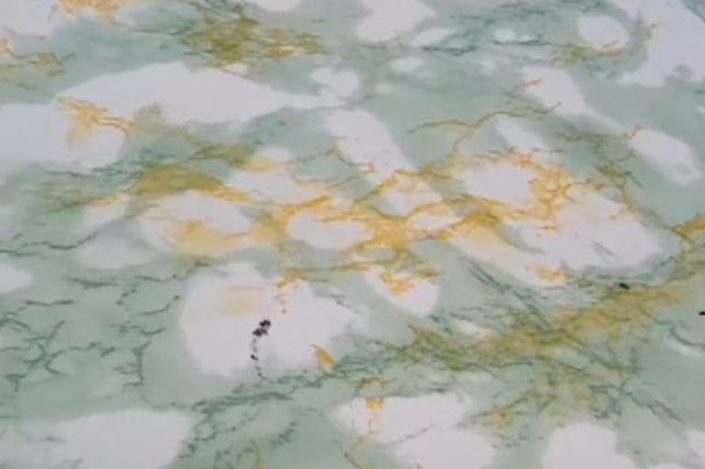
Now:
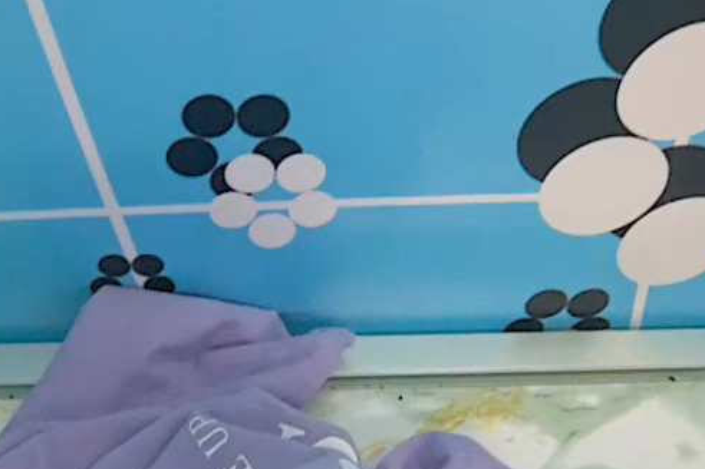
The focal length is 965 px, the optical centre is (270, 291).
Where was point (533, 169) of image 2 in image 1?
out of view
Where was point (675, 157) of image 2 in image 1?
out of view
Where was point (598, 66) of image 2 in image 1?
out of view
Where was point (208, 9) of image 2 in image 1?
out of view
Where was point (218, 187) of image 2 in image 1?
out of view
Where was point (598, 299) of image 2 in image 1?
out of view
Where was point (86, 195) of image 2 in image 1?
out of view
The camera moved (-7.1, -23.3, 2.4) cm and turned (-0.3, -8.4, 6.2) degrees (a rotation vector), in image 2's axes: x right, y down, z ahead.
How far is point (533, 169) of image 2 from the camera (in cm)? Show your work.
Match in image 1: out of view, so can't triangulate
Depth ~ 41.0 cm
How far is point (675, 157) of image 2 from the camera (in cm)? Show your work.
Match in image 1: out of view, so can't triangulate
Depth ~ 41.0 cm
